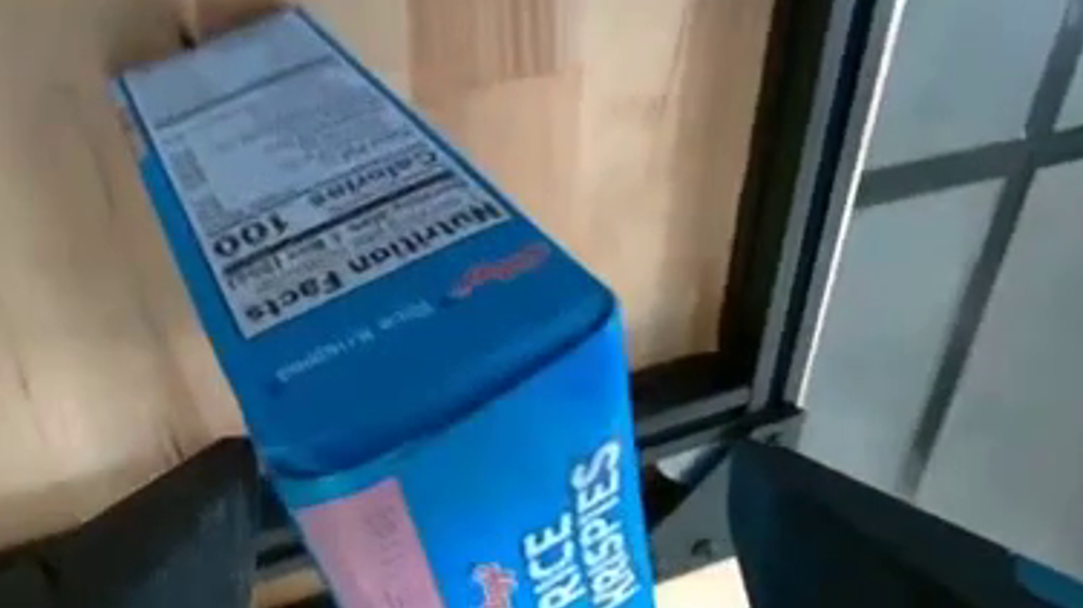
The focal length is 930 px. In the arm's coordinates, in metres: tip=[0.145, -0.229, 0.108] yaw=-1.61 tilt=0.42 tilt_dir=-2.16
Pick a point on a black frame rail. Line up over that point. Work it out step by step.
Black frame rail: at (836, 145)
Spot straight below the gripper: (509, 479)
Offset right in the picture ≈ 0.145 m
Offset up in the picture ≈ -0.019 m, after correcting for the viewing angle (in raw pixels, the point is above the landing spot)
Picture right, in the arm's axes = (cos(yaw), sin(yaw)) = (cos(-1.61), sin(-1.61)) = (-0.039, -0.999)
Picture up, in the arm's axes = (-sin(yaw), cos(yaw)) = (0.999, -0.039)
Move = offset right * picture right + offset up * picture up = 0.145 * (-0.039, -0.999) + (-0.019) * (0.999, -0.039) = (-0.025, -0.144) m
Target = tip + move = (0.145, -0.229) + (-0.025, -0.144) = (0.120, -0.373) m
Length of the move = sqrt((-0.025)^2 + (-0.144)^2) = 0.146 m
Lined up before the move (within 0.02 m)? 0.146 >= 0.02, so no
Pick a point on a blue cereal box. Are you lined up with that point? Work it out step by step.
Blue cereal box: at (375, 350)
Spot straight below the gripper: (509, 479)
Offset right in the picture ≈ -0.013 m
Offset up in the picture ≈ 0.015 m
Picture right, in the arm's axes = (cos(yaw), sin(yaw)) = (cos(-1.61), sin(-1.61)) = (-0.039, -0.999)
Picture up, in the arm's axes = (-sin(yaw), cos(yaw)) = (0.999, -0.039)
Move = offset right * picture right + offset up * picture up = -0.013 * (-0.039, -0.999) + 0.015 * (0.999, -0.039) = (0.015, 0.012) m
Target = tip + move = (0.145, -0.229) + (0.015, 0.012) = (0.160, -0.217) m
Length of the move = sqrt(0.015^2 + 0.012^2) = 0.019 m
Lined up (within 0.02 m)? 0.019 < 0.02, so yes
